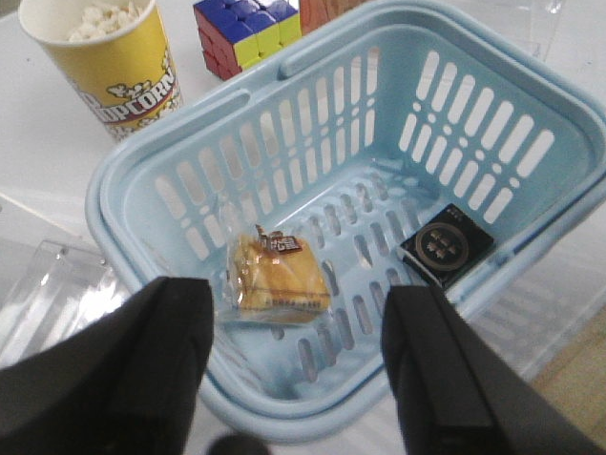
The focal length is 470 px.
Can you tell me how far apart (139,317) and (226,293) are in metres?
0.336

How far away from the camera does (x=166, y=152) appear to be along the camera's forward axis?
0.329 m

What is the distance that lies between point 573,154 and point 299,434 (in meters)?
0.259

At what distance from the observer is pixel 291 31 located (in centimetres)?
52.2

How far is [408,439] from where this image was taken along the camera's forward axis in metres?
0.091

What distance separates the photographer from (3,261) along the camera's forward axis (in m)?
0.487

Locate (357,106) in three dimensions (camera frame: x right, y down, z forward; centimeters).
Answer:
(5.2, -11.5, 43.9)

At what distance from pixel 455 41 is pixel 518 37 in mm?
307

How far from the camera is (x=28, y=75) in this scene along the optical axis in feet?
2.014

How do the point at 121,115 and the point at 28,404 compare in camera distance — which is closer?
the point at 28,404

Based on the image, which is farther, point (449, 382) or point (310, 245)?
point (310, 245)

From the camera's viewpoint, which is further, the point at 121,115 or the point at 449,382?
the point at 121,115

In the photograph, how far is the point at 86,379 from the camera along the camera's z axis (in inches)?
2.90

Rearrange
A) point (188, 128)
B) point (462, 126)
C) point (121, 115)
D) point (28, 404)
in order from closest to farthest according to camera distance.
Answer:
1. point (28, 404)
2. point (188, 128)
3. point (462, 126)
4. point (121, 115)

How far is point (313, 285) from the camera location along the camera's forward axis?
408 millimetres

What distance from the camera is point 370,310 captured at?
439mm

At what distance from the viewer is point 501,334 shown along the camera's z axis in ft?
1.413

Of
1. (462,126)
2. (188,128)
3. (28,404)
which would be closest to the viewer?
(28,404)

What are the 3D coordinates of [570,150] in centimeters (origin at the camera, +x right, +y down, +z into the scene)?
(18.7, -5.4, 32.8)

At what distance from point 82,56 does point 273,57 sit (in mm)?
171

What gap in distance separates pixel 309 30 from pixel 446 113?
0.262m

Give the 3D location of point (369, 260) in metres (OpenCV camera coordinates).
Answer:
(0.066, 0.033, 0.462)

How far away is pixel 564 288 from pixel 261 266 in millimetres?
290
